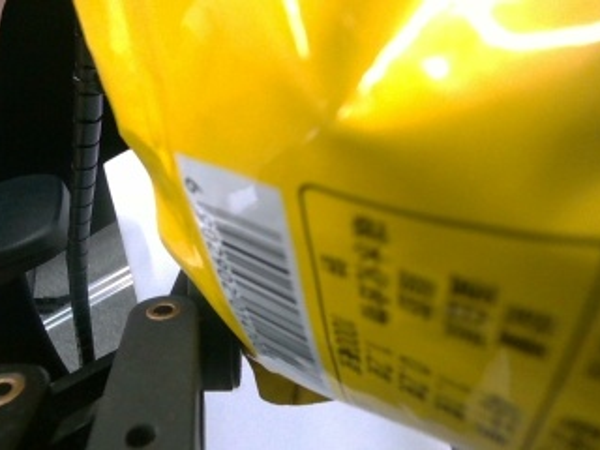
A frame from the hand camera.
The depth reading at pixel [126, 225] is thirty centimetres.
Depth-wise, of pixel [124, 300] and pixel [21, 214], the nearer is pixel [21, 214].
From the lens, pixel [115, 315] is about one hundred six centimetres away.
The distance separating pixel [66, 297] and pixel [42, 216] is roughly one hundred eight centimetres.
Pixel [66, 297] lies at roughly one hundred fourteen centimetres from the camera.
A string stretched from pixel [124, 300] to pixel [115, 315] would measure five centimetres.
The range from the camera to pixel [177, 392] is six centimetres.
